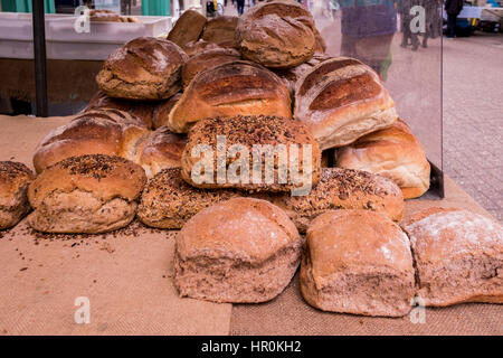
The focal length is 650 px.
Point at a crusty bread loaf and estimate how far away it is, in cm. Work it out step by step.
Pixel: (245, 154)
Opposite edges: (183, 151), (320, 157)
Apparent size = sqrt((320 - 183)^2 + (157 - 151)^2) = 137 px
Real size ≈ 21.0 cm
Depth = focal length * real size / apparent size = 650 * 21.0 / 137 = 99.6 cm
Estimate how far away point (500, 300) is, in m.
0.872
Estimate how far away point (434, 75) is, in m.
1.283
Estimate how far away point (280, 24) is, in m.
1.255
